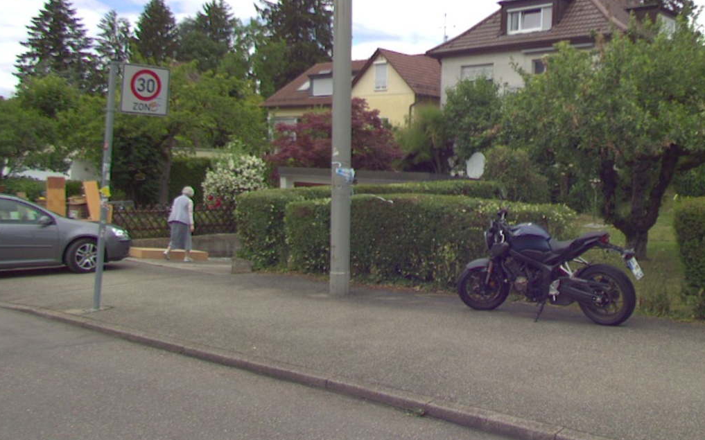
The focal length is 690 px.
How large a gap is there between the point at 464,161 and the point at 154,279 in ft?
45.2

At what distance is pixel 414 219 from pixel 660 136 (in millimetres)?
3360

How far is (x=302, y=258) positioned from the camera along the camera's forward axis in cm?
1145

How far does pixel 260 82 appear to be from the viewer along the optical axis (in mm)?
66837

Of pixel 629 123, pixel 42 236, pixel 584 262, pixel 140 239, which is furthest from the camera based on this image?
pixel 140 239

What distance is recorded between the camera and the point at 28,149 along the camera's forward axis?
21.5 m

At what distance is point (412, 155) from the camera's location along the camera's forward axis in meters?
24.5

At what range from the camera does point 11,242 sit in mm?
12685

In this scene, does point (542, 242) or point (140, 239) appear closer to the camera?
point (542, 242)

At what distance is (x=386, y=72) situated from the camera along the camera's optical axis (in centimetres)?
4342

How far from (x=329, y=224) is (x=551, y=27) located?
70.8ft

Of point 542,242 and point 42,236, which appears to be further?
point 42,236

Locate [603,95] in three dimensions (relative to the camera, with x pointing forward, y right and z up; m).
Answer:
(8.77, 3.35, 1.60)

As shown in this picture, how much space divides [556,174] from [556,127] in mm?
11089

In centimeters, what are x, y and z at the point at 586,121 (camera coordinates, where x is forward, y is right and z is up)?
(892, 316, 128)

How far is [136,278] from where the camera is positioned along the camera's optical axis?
11.3 meters

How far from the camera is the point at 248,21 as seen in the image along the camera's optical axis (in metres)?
73.9

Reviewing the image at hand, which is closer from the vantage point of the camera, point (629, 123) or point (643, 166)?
point (629, 123)

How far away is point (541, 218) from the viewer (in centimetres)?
717

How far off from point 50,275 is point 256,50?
57.7 meters

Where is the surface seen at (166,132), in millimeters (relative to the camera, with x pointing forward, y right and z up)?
(22163, -5654, 2664)

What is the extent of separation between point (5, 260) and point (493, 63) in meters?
23.2

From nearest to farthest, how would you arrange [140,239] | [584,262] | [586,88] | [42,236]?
[584,262] < [586,88] < [42,236] < [140,239]
